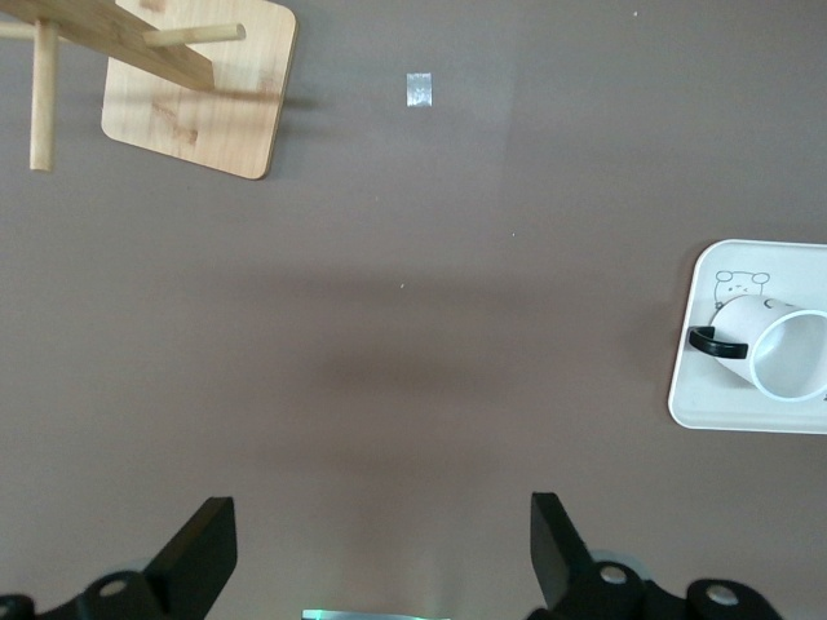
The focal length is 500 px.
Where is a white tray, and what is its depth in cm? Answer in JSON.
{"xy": [711, 397], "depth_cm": 57.3}
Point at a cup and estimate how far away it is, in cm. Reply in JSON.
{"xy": [779, 341], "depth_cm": 55.9}
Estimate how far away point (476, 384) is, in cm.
56.7
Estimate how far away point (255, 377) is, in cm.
56.1
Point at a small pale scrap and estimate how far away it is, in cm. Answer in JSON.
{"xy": [420, 84], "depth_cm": 48.5}
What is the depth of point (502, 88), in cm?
48.7
